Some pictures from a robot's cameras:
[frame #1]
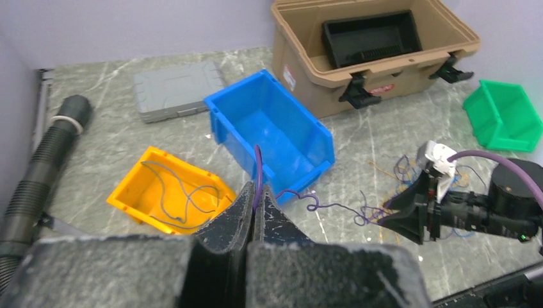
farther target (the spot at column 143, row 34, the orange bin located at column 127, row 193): The spot at column 143, row 34
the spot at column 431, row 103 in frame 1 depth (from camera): 759 mm
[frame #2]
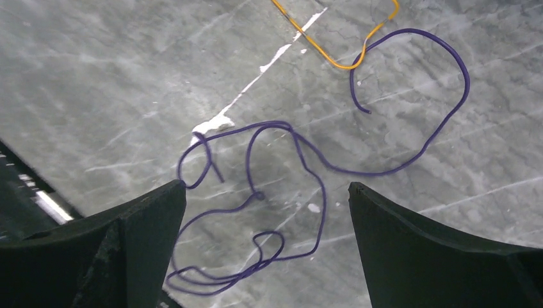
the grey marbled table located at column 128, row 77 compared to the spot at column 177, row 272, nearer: The grey marbled table located at column 128, row 77
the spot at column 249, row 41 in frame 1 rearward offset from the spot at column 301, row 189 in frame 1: 213 mm
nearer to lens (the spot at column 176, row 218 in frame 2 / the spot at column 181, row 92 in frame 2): The spot at column 176, row 218 in frame 2
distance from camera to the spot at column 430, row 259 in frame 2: 70 mm
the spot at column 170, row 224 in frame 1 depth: 500 mm
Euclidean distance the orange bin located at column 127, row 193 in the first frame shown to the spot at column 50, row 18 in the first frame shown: 428 mm
